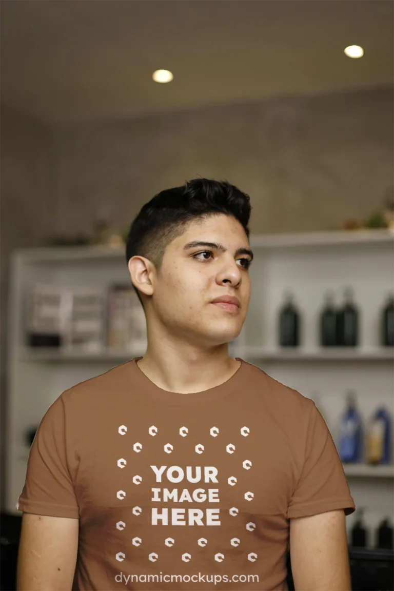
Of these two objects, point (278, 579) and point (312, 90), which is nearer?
point (278, 579)

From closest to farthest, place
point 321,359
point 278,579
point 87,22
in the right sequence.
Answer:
point 278,579
point 87,22
point 321,359

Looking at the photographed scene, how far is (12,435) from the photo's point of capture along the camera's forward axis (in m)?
4.19

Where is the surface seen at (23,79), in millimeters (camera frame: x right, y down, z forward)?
(-964, -1200, 4086)

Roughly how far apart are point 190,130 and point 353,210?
114 cm

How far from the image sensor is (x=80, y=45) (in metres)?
3.59

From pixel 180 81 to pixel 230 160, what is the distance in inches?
22.5

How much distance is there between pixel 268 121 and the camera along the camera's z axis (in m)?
4.34

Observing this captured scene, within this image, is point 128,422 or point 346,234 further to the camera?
point 346,234

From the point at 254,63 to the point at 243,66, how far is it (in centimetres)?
7

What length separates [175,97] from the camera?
436cm

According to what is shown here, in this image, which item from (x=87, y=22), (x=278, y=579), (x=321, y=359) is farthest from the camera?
(x=321, y=359)

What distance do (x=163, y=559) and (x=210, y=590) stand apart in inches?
3.9

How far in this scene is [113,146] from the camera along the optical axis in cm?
474

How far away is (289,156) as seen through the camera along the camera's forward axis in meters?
4.27

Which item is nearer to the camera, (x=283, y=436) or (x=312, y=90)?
(x=283, y=436)

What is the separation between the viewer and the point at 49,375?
4516mm

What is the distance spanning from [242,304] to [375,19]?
91.6 inches

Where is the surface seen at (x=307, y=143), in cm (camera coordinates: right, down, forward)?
(63, -88, 424)

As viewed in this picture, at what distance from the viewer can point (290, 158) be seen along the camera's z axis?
4270 mm

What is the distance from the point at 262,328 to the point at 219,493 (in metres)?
2.65

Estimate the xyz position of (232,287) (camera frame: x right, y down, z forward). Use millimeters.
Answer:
(68, -15, 1430)

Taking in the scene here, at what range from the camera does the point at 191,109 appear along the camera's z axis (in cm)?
453
